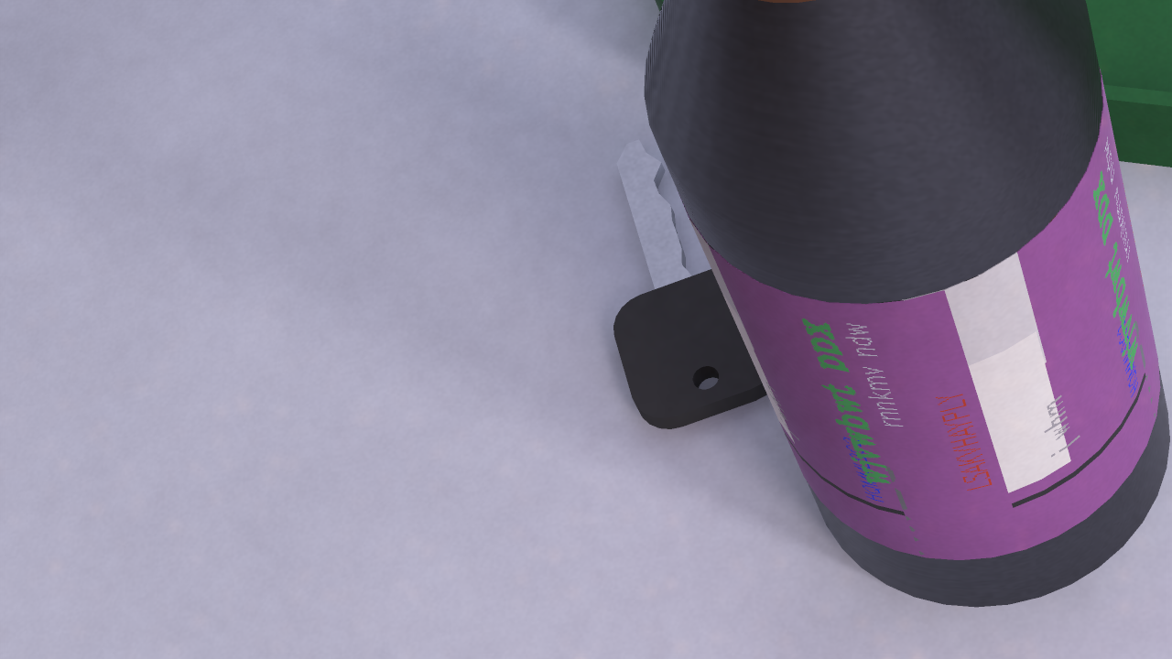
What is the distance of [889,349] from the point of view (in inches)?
12.48

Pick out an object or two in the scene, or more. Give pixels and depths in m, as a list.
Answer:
- key (676, 318): 0.410 m

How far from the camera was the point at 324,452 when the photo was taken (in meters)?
0.42

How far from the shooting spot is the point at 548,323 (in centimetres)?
42.0

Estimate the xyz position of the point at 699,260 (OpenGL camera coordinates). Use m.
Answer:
(0.018, 0.011, -0.418)

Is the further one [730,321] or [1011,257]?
[730,321]

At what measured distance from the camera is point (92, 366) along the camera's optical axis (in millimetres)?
441

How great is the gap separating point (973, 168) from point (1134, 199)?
0.12 metres

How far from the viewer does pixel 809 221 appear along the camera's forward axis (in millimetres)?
298

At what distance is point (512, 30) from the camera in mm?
453

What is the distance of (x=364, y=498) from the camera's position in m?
0.41

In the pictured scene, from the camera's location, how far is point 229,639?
0.41 m

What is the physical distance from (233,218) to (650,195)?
7.3 centimetres

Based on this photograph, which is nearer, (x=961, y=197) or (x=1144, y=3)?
(x=961, y=197)

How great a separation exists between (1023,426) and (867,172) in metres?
0.06

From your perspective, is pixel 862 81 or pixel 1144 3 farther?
pixel 1144 3

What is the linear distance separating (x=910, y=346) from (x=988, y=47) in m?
0.04

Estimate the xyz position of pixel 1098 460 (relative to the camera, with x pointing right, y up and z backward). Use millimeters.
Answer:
(67, -17, -352)
